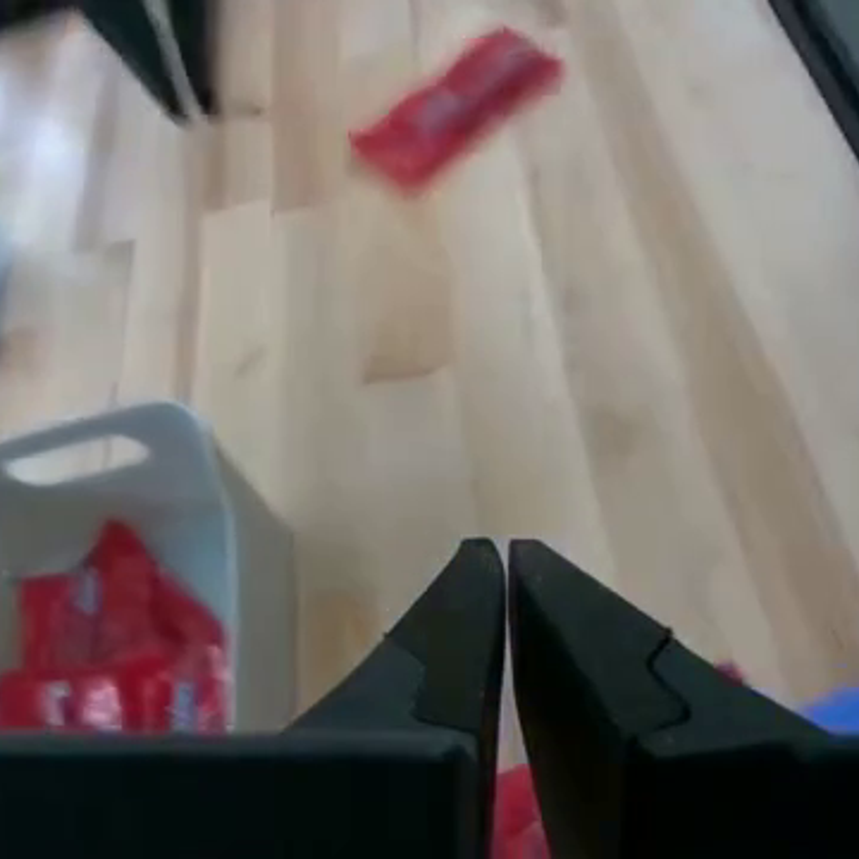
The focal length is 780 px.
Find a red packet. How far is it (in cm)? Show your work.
Position in the image: (504, 70)
Opposite edges: (375, 168), (535, 47)
Span in pixels = sqrt((535 - 375)^2 + (168 - 47)^2) = 201 px
True span ≈ 10.7 cm
Depth = focal length * true span / span in pixels = 780 * 10.7 / 201 = 41.5 cm
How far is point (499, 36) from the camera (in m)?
0.424
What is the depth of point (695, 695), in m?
0.064
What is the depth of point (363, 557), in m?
0.310
